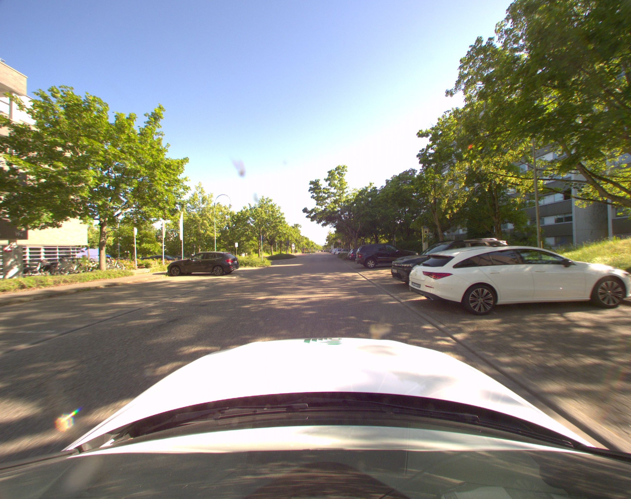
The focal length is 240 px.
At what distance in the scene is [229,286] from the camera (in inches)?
405

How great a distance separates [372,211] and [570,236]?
2640 cm

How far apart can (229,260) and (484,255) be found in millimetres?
13714

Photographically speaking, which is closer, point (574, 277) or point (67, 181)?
point (574, 277)

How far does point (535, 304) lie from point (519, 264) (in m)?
1.13

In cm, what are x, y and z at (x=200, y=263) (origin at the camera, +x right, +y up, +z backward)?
(-747, -96, -1478)

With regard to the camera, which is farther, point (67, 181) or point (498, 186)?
point (498, 186)

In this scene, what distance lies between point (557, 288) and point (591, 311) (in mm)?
639

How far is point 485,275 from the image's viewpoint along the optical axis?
508cm

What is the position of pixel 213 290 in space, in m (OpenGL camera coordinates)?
(-4.22, -1.67, -9.36)

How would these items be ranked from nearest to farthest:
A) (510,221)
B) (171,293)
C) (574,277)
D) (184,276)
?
(574,277)
(171,293)
(184,276)
(510,221)

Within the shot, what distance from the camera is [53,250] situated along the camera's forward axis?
21271 mm

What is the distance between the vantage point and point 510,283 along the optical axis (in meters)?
5.09

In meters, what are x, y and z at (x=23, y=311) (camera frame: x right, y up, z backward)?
(-7.99, -1.70, -6.38)

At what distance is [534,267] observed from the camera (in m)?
5.14

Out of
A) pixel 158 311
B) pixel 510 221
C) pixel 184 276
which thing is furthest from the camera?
pixel 510 221

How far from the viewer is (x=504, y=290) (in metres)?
5.08

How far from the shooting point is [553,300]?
5733 millimetres

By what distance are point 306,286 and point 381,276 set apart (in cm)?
458

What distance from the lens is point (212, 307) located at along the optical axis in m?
6.48

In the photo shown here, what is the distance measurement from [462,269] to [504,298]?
1045mm

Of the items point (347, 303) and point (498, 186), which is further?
point (498, 186)

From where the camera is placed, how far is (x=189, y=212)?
3166 cm
